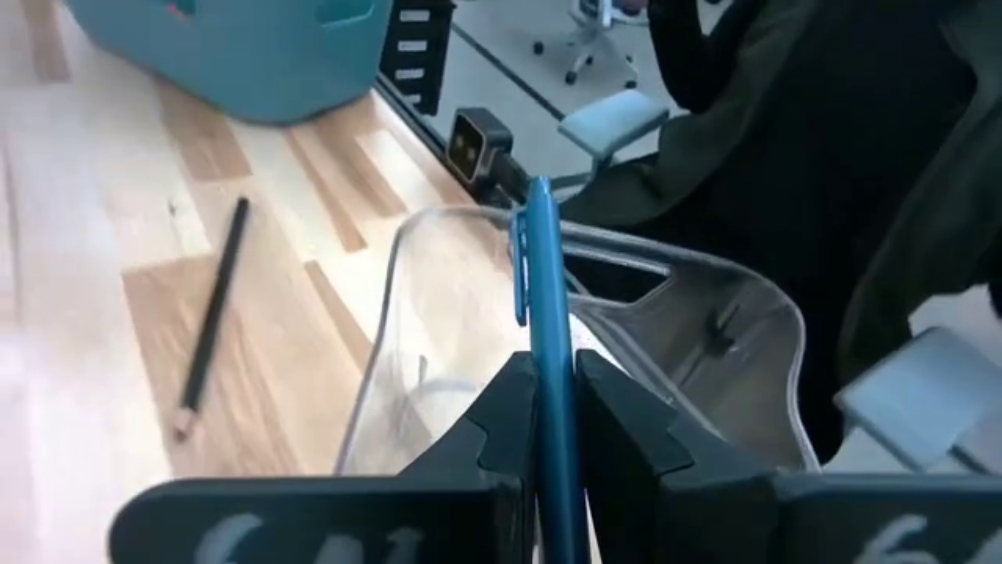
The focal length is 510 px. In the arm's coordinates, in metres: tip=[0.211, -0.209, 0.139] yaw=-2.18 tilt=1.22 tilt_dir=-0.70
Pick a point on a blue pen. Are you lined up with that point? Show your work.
Blue pen: at (540, 296)
Where the gripper would land, going straight down: (553, 374)
Error right in the picture: about -0.005 m
Error up in the picture: about 0.010 m
Picture right, in the arm's axes = (cos(yaw), sin(yaw)) = (cos(-2.18), sin(-2.18)) = (-0.572, -0.820)
Picture up, in the arm's axes = (-sin(yaw), cos(yaw)) = (0.820, -0.572)
Move = error right * picture right + error up * picture up = -0.005 * (-0.572, -0.820) + 0.010 * (0.820, -0.572) = (0.011, -0.002) m
New position = tip + move = (0.211, -0.209) + (0.011, -0.002) = (0.222, -0.211) m
Length of the move = sqrt(0.011^2 + (-0.002)^2) = 0.011 m
Lined up (within 0.02 m)? 0.011 < 0.02, so yes
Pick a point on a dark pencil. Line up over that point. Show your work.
Dark pencil: at (227, 260)
Where the gripper would land, going straight down: (553, 374)
Error right in the picture: about -0.148 m
Error up in the picture: about 0.167 m
Picture right, in the arm's axes = (cos(yaw), sin(yaw)) = (cos(-2.18), sin(-2.18)) = (-0.572, -0.820)
Picture up, in the arm's axes = (-sin(yaw), cos(yaw)) = (0.820, -0.572)
Move = error right * picture right + error up * picture up = -0.148 * (-0.572, -0.820) + 0.167 * (0.820, -0.572) = (0.222, 0.026) m
New position = tip + move = (0.211, -0.209) + (0.222, 0.026) = (0.433, -0.183) m
Length of the move = sqrt(0.222^2 + 0.026^2) = 0.224 m
Lined up before the move (within 0.02 m)? 0.224 >= 0.02, so no
